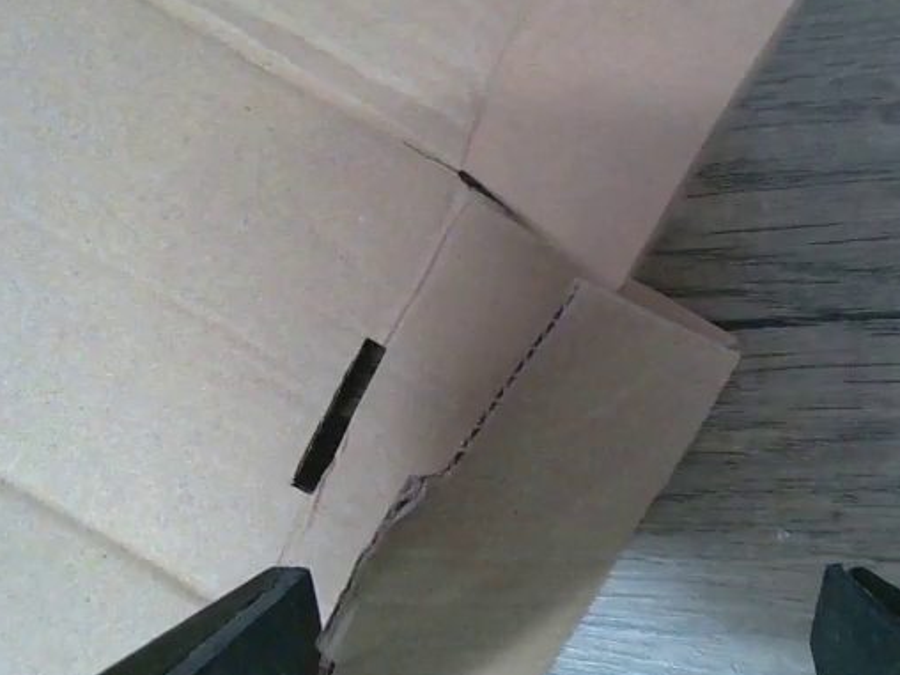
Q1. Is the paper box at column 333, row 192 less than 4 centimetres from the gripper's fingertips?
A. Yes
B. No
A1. B. No

